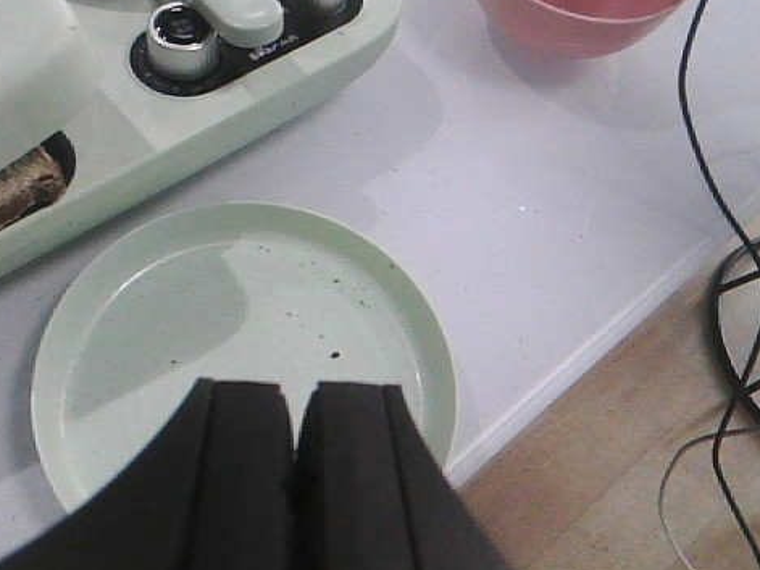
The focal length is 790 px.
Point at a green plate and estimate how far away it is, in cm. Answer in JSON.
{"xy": [170, 310], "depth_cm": 37.6}
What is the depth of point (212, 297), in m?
0.383
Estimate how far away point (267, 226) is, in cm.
40.0
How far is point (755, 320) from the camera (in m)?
1.374
